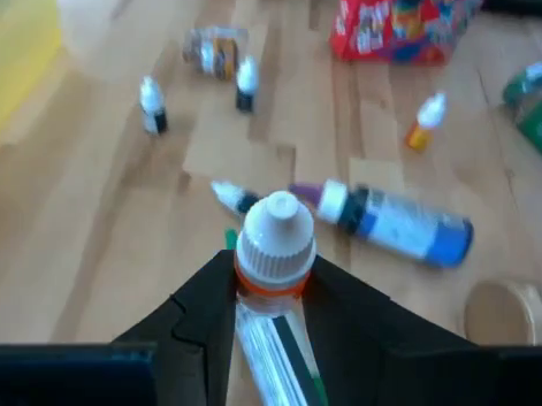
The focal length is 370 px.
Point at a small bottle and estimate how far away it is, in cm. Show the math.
Position in the image: (413, 229)
Edge pixels: (291, 187), (468, 248)
Span in pixels = sqrt((468 - 291)^2 + (248 - 187)^2) = 187 px
Real span ≈ 11.8 cm
Depth = focal length * real span / span in pixels = 370 * 11.8 / 187 = 23.3 cm
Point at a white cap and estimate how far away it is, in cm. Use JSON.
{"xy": [275, 243], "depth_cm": 6.8}
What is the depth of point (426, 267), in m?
0.25
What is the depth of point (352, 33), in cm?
36.1
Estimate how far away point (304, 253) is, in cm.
7.2
